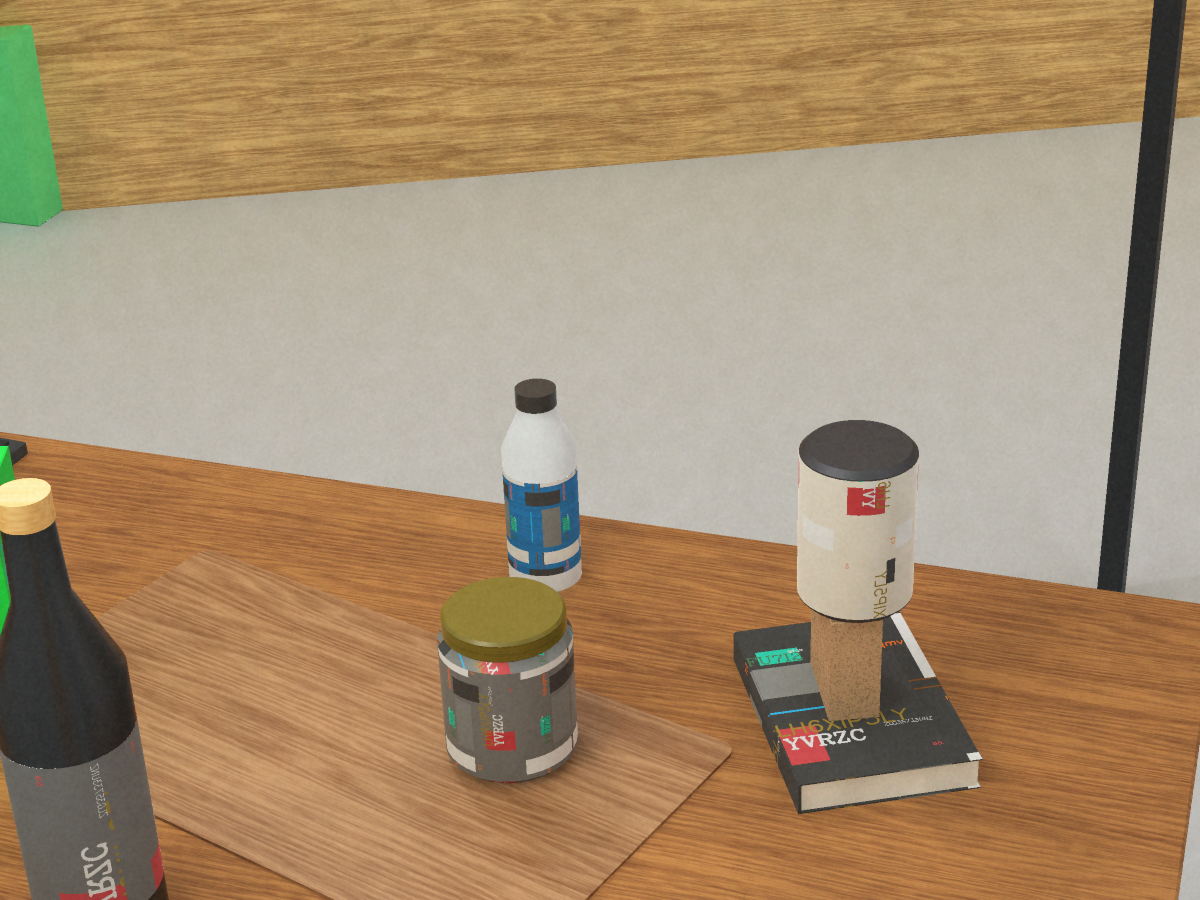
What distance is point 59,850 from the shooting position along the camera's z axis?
1.149m

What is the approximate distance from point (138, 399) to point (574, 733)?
2.133 meters

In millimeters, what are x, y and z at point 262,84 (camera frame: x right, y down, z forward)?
(-650, -704, 3989)

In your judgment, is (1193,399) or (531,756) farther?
(1193,399)

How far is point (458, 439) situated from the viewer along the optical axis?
317.9 cm

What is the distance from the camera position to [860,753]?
1.315m

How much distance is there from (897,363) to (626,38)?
105.1cm

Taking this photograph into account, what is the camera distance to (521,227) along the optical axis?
3.902 m

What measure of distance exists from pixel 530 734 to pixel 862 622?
221 millimetres

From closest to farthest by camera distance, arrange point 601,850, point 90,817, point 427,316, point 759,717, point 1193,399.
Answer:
point 90,817 → point 601,850 → point 759,717 → point 1193,399 → point 427,316

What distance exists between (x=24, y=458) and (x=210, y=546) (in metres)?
0.237

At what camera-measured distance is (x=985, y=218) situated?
152.09 inches

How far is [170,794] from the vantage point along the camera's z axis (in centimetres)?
133.5

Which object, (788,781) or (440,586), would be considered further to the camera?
(440,586)

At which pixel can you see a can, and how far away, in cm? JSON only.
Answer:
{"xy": [856, 520], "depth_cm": 126.6}

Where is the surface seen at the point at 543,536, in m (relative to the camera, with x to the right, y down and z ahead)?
(-0.041, 0.063, 1.510)

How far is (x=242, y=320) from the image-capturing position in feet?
11.756

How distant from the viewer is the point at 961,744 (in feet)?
4.328
